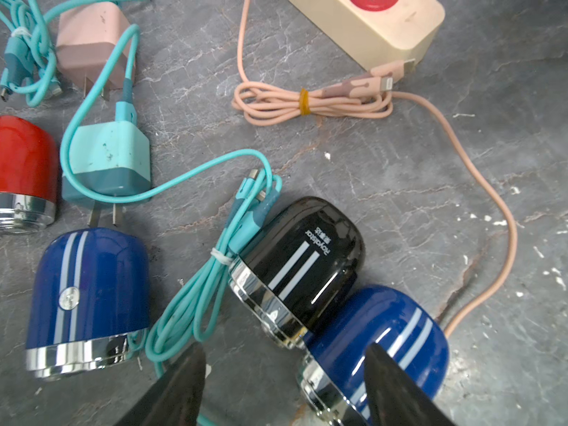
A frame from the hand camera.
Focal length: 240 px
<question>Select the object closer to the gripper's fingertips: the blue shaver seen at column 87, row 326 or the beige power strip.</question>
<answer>The blue shaver</answer>
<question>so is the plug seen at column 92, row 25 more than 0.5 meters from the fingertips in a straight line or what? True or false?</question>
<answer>False</answer>
